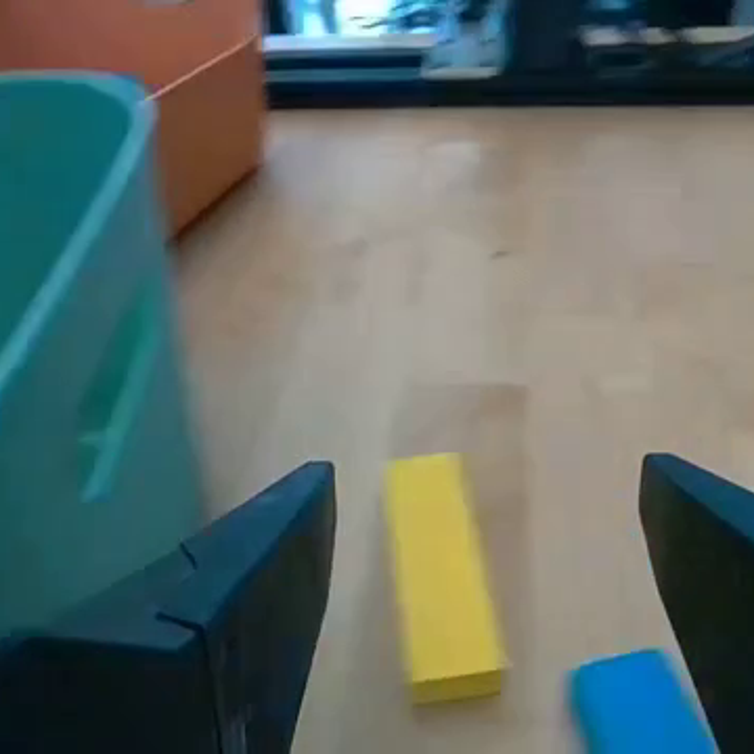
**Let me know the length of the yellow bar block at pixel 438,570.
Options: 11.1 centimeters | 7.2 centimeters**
7.2 centimeters

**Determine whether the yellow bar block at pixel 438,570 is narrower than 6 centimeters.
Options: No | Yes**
Yes

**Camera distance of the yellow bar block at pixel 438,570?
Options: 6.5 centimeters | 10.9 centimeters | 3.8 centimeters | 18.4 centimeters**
18.4 centimeters

